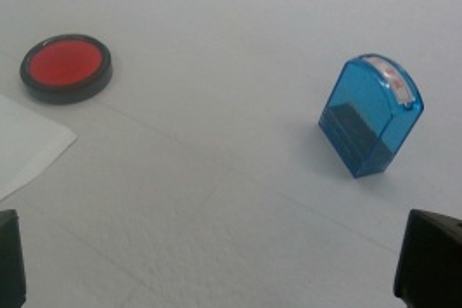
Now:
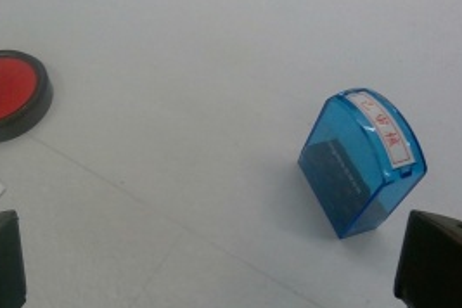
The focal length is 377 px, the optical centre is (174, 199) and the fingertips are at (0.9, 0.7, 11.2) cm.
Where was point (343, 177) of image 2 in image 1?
[356, 130]
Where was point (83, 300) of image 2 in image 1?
[148, 218]
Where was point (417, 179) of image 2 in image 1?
[419, 112]
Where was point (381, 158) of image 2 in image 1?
[390, 100]
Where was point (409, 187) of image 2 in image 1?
[412, 121]
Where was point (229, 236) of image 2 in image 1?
[265, 174]
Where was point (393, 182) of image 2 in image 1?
[399, 115]
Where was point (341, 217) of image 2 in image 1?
[355, 159]
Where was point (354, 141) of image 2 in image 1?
[366, 96]
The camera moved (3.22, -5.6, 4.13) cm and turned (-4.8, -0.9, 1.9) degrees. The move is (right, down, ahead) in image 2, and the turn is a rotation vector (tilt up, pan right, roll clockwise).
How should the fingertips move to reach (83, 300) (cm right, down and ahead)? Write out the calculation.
Match in image 1: (148, 218)
Lens distortion: small
With the camera's turn undone = (148, 218) rotated by (4.8, 0.9, -1.9) degrees = (154, 187)
Parallax in y = 187 - 300 = -113 px
Pixels from centre = 187 - 199 = -12 px
Depth = (focal length · move down - pixels from centre · move ahead) / parallax = (377 · (-5.6) - (-12) · 4.13) / (-113) = (-2111.2 - (-49.56)) / (-113) = -2061.64 / (-113) = 18.2 cm
Right of the camera = (x - centre x) · depth / focal length = (83 - 174) · 18.2 / 377 = -4.4 cm
Down from the camera = (y - centre y) · depth / focal length = (300 - 199) · 18.2 / 377 = 4.9 cm
Offset = (right, down, depth) - fingertips = (-4.4, 4.9, 18.2) - (0.9, 0.7, 11.2) = (-5.3, 4.2, 7.0) cm
If I closed now, would that point be between the fingertips? no
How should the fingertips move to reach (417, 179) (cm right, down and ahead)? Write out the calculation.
Match in image 1: (419, 112)
Lens distortion: small
With the camera's turn undone = (419, 112) rotated by (4.8, 0.9, -1.9) degrees = (430, 68)
Parallax in y = 68 - 179 = -111 px
Pixels from centre = 68 - 199 = -131 px
Depth = (focal length · move down - pixels from centre · move ahead) / parallax = (377 · (-5.6) - (-131) · 4.13) / (-111) = (-2111.2 - (-541.03)) / (-111) = -1570.17 / (-111) = 14.1 cm
Right of the camera = (x - centre x) · depth / focal length = (417 - 174) · 14.1 / 377 = 9.1 cm
Down from the camera = (y - centre y) · depth / focal length = (179 - 199) · 14.1 / 377 = -0.7 cm
Offset = (right, down, depth) - fingertips = (9.1, -0.7, 14.1) - (0.9, 0.7, 11.2) = (8.2, -1.4, 2.9) cm
If I closed now, would that point be between the fingertips? no
